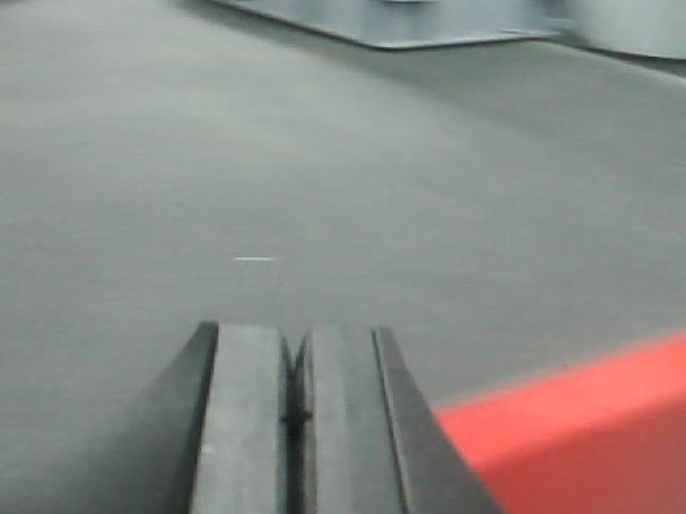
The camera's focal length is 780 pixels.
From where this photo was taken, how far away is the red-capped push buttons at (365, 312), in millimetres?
not in the image
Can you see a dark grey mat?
yep
